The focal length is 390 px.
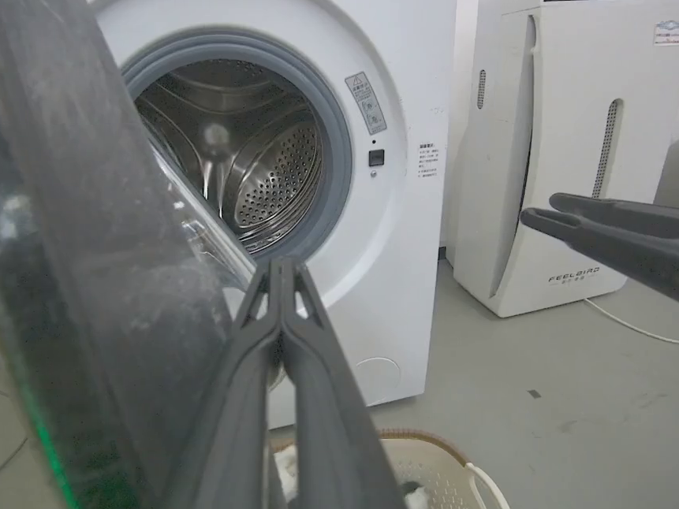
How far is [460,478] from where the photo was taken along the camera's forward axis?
1.612 ft

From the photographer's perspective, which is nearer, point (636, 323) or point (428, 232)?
point (428, 232)

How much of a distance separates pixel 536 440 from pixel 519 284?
362 millimetres

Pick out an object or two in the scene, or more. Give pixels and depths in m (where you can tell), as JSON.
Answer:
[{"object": "white FEELBIRD appliance", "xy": [561, 128], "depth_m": 0.774}, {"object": "door", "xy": [50, 248]}]

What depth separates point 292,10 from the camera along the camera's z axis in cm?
43.1

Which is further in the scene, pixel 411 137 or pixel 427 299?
pixel 427 299

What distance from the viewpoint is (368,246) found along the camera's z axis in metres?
0.595

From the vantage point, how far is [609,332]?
0.939 metres

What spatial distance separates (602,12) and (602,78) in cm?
11.5

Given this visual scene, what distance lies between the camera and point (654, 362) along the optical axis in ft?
2.792

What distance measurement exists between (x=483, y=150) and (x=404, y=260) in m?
0.455

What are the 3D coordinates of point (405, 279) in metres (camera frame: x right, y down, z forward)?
(0.101, 0.039, 0.623)

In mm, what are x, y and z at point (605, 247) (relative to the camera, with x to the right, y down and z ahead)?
(139, -4, 217)

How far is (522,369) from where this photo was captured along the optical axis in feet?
2.785

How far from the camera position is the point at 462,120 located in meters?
1.063

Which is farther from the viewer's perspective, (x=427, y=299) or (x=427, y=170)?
(x=427, y=299)

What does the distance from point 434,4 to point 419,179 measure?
0.215 m

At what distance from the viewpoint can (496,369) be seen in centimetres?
85.3
